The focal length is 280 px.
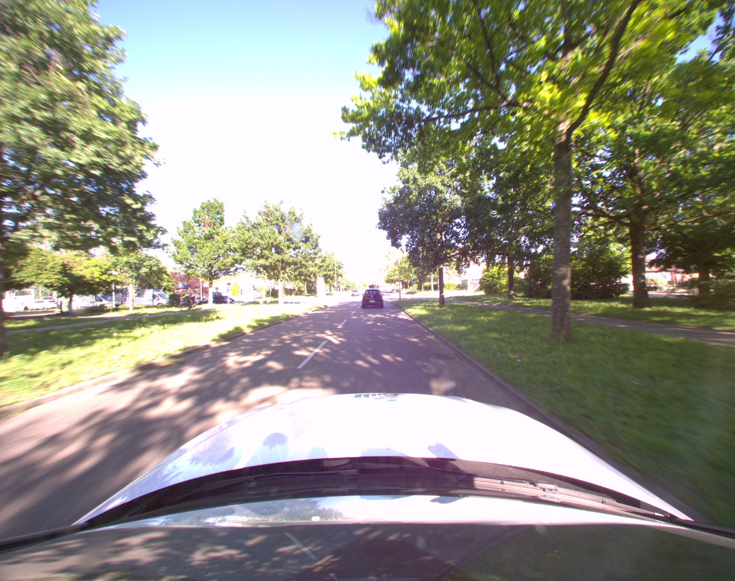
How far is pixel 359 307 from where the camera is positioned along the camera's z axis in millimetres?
24019

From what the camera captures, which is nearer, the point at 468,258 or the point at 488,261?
the point at 468,258

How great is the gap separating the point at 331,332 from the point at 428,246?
38.8 feet

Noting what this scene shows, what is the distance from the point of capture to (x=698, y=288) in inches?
588

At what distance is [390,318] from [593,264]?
18.9 metres

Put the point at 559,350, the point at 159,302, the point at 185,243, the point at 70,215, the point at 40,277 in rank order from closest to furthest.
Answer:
the point at 559,350 < the point at 70,215 < the point at 40,277 < the point at 185,243 < the point at 159,302

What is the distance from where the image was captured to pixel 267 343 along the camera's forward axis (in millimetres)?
8535

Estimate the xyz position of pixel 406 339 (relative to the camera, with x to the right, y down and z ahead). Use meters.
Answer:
(1.04, 1.56, 8.55)

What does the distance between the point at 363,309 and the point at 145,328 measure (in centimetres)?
1362

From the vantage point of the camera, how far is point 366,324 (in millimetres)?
12228

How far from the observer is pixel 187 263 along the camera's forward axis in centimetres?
2952

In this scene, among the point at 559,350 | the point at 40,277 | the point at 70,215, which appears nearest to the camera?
the point at 559,350

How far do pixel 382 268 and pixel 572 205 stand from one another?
187 feet

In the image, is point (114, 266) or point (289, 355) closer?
point (289, 355)

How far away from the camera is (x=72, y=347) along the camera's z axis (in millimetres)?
7845

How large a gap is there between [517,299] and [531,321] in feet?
49.6

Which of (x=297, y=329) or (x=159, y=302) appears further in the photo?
(x=159, y=302)

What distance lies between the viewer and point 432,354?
21.7ft

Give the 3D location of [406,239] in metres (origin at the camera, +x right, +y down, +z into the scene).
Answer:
(2.30, -3.33, 18.70)

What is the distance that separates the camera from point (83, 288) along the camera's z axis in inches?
778

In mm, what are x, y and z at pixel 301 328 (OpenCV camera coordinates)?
(-3038, 1675, 11762)

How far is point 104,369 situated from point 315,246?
22688mm

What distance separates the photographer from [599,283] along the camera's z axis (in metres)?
22.7
